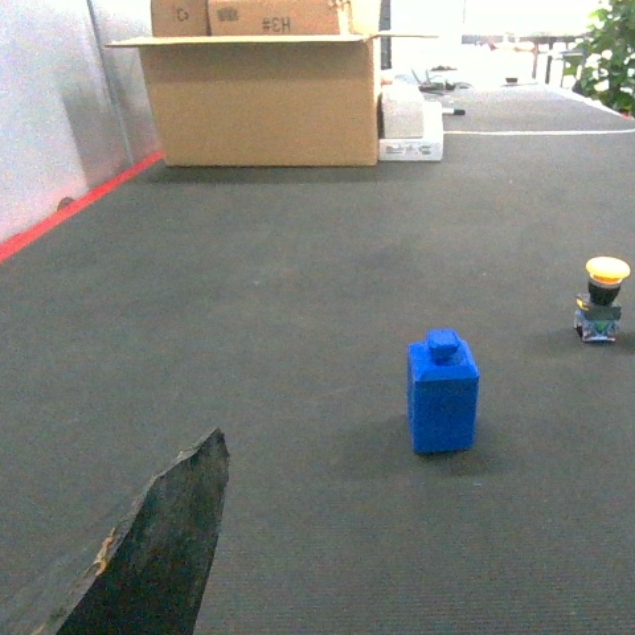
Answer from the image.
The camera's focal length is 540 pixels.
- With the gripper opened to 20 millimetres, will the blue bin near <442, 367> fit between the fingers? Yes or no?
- No
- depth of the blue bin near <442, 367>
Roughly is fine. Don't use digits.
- Three hundred seventy-four millimetres
